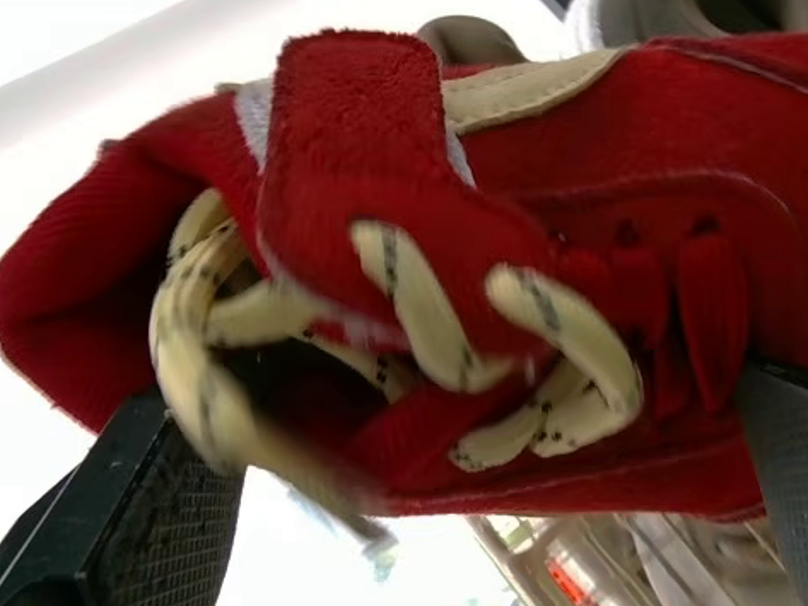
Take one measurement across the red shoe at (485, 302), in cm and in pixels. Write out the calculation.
True span ≈ 6.3 cm
Edges: (484, 73), (487, 512)
Span in pixels = sqrt((487 - 484)^2 + (512 - 73)^2) = 439 px
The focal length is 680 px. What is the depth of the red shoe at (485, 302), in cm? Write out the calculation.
Distance from the camera = focal length * true span / span in pixels = 680 * 6.3 / 439 = 9.8 cm
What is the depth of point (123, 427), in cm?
7.0
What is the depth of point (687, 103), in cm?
9.5
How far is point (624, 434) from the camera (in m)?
0.10
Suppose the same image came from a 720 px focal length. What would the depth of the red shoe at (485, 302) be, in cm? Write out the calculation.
Distance from the camera = focal length * true span / span in pixels = 720 * 6.3 / 439 = 10.3 cm
